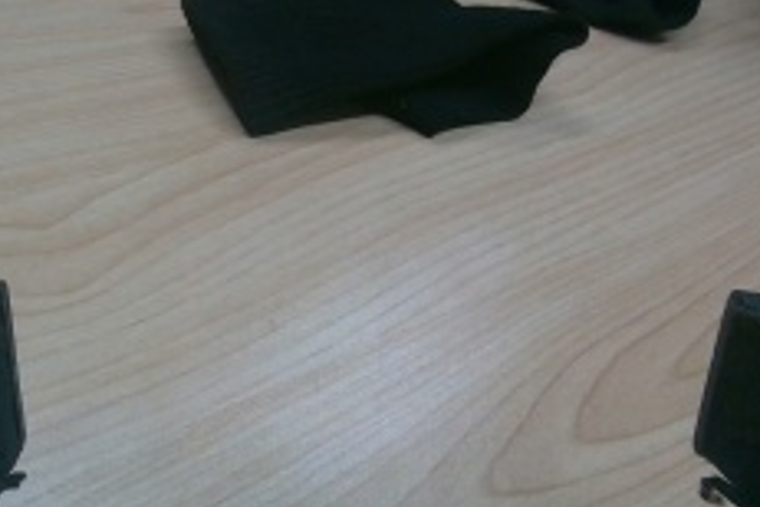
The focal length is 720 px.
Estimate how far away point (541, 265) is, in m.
0.205
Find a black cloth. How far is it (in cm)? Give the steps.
Pixel: (337, 41)
Opposite edges: (199, 42), (583, 42)
Size in pixels = 583 - 199 = 384 px
True size ~ 13.0 cm
Depth = focal length * true size / size in pixels = 720 * 13.0 / 384 = 24.4 cm
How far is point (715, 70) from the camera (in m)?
0.312
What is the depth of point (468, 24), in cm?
24.8
